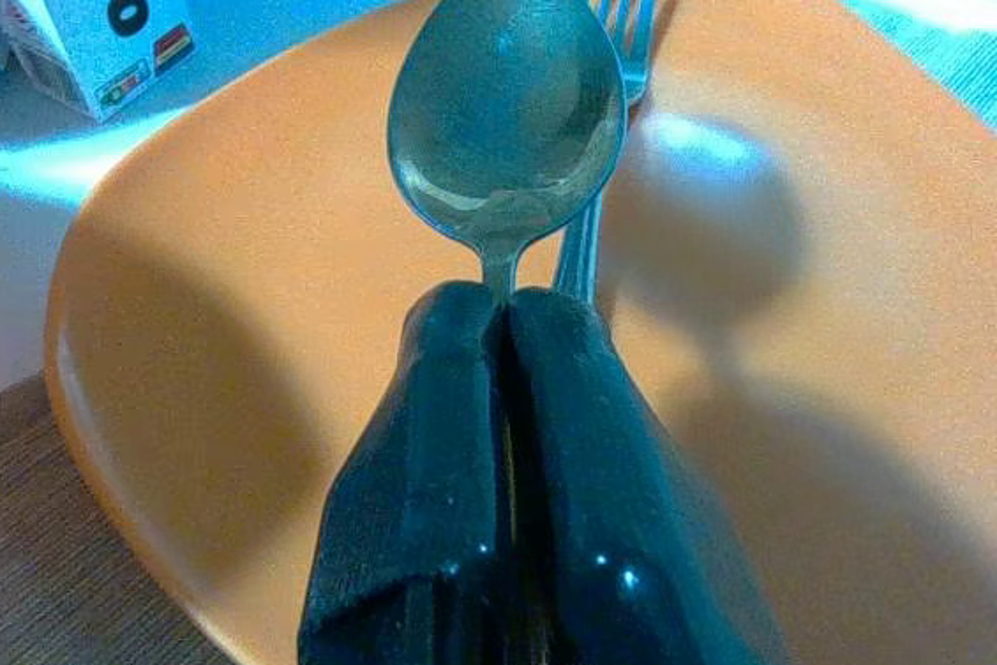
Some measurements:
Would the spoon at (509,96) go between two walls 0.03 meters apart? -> no
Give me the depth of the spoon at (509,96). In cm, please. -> around 12.9 centimeters
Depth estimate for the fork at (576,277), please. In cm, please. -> around 16.3 centimeters
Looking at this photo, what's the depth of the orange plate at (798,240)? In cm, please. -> around 17.1 centimeters
